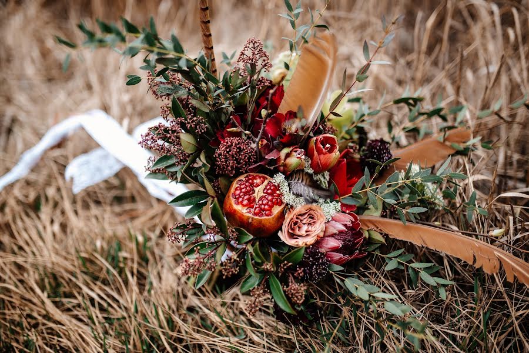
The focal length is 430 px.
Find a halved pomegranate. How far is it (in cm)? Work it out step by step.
Position in the image: (255, 205)
Edge pixels: (235, 179), (275, 231)
Apparent span = √((275 − 235)² + (231 − 179)²) = 66 px
Physical span ≈ 8.2 cm
Distance from the camera = focal length × physical span ÷ apparent span = 430 × 8.2 ÷ 66 = 53.4 cm
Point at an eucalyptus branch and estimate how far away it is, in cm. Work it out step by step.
Position in the image: (363, 69)
Edge pixels: (315, 129), (397, 17)
Apparent span = √((397 − 315)² + (129 − 17)²) = 139 px
Physical span ≈ 17.5 cm
Distance from the camera = focal length × physical span ÷ apparent span = 430 × 17.5 ÷ 139 = 54.1 cm
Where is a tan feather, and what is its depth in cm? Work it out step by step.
Position in the image: (311, 78)
Edge pixels: (303, 116), (327, 32)
Apparent span = √((327 − 303)² + (116 − 32)²) = 87 px
Physical span ≈ 11.1 cm
Distance from the camera = focal length × physical span ÷ apparent span = 430 × 11.1 ÷ 87 = 54.9 cm
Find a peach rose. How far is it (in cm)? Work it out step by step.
Position in the image: (303, 226)
Edge pixels: (283, 240), (322, 211)
Apparent span = √((322 − 283)² + (240 − 211)²) = 49 px
Physical span ≈ 6.2 cm
Distance from the camera = focal length × physical span ÷ apparent span = 430 × 6.2 ÷ 49 = 54.4 cm
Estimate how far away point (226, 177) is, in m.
0.564
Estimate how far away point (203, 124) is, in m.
0.559
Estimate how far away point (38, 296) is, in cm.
75.4
